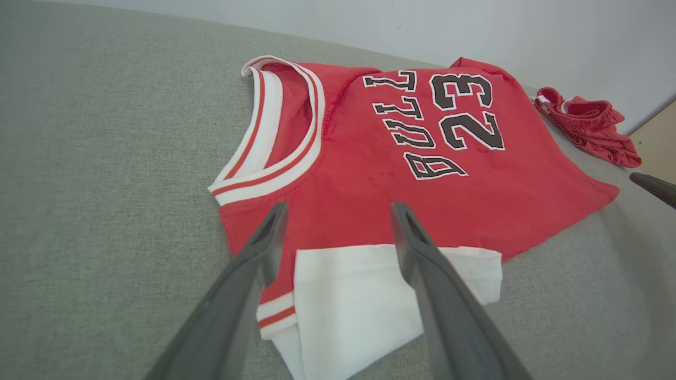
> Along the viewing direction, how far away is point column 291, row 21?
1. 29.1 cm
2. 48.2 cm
2.
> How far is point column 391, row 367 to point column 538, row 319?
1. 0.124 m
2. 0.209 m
1.
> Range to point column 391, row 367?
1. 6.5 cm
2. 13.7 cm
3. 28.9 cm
2.
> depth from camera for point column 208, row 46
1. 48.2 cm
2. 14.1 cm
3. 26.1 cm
3.
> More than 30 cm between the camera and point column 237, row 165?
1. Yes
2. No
2.
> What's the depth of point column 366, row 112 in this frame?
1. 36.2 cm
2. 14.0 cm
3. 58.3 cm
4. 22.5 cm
4.
